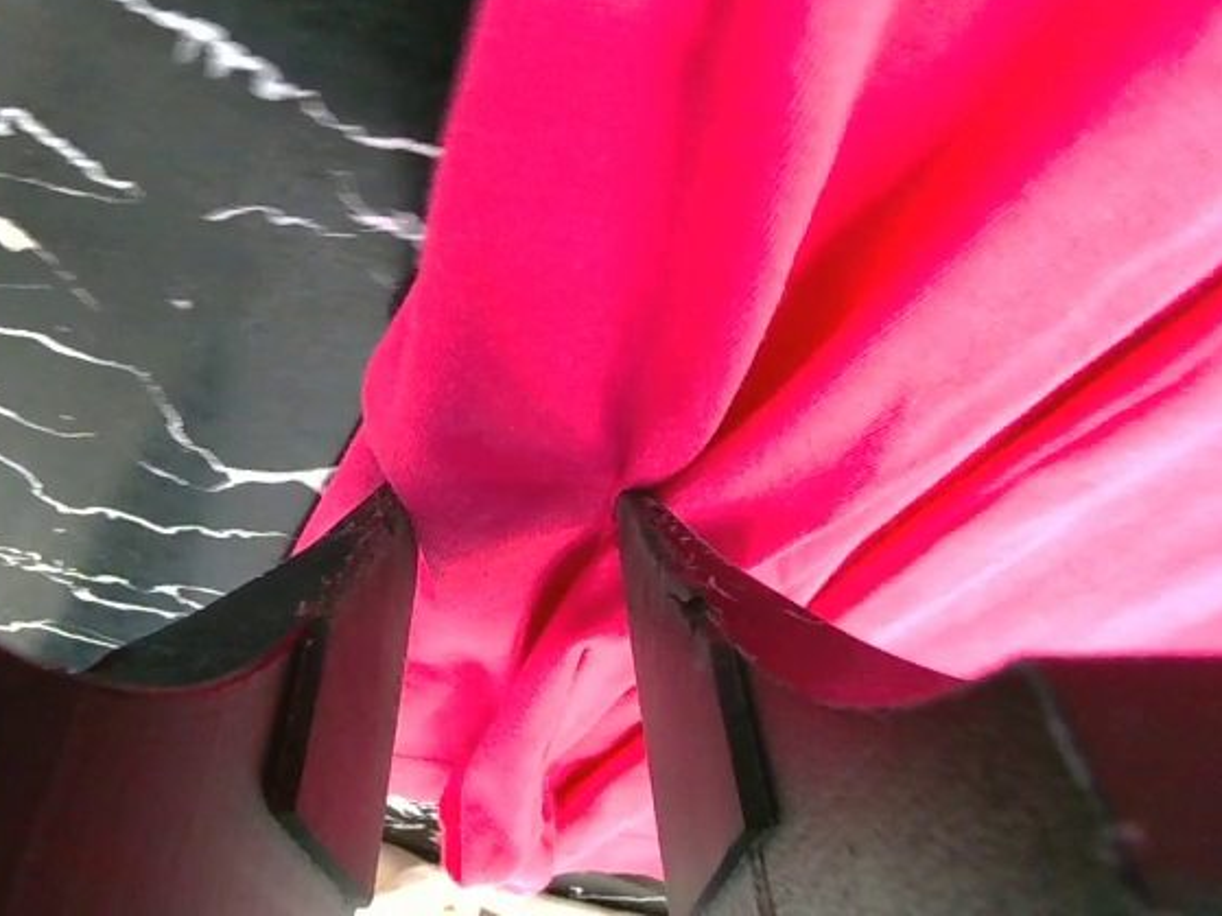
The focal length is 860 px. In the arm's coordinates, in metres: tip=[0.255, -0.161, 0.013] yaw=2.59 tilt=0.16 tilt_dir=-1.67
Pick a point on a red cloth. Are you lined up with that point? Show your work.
Red cloth: pixel (829, 228)
Where the gripper would land: (523, 509)
Error right in the image ≈ 0.041 m
Error up in the image ≈ 0.056 m
Image right, in the arm's axes = (cos(yaw), sin(yaw)) = (cos(2.59), sin(2.59)) = (-0.852, 0.524)
Image up, in the arm's axes = (-sin(yaw), cos(yaw)) = (-0.524, -0.852)
Move = error right × image right + error up × image up = 0.041 × (-0.852, 0.524) + 0.056 × (-0.524, -0.852) = (-0.064, -0.026) m
Target = tip + move = (0.255, -0.161) + (-0.064, -0.026) = (0.191, -0.187) m
Length of the move = √((-0.064)² + (-0.026)²) = 0.069 m
Lined up (within 0.02 m)? 0.069 ≥ 0.02, so no
